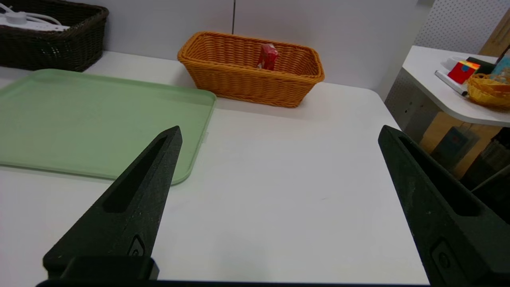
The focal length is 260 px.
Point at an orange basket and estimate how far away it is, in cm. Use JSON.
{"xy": [259, 85], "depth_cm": 51.3}
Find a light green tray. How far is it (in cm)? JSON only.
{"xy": [82, 120], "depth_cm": 42.9}
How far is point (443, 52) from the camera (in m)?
1.119
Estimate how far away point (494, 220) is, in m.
0.070
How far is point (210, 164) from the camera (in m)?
0.394
